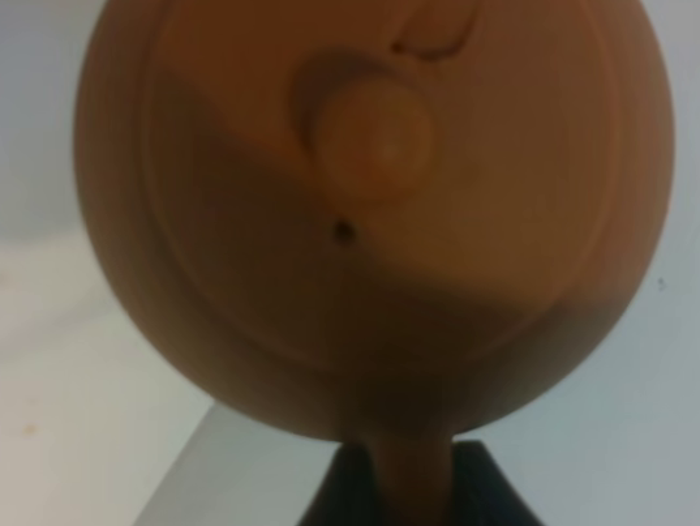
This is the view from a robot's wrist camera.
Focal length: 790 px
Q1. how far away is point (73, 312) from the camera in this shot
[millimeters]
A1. Close to 247 mm.

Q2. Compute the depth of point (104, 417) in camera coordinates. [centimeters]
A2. Looks like 30.4 cm.

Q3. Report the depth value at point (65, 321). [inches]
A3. Around 9.7 in.

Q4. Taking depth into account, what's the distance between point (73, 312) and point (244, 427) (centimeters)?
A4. Roughly 16.5 cm.

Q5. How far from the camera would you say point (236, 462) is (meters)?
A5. That's 0.403 m.

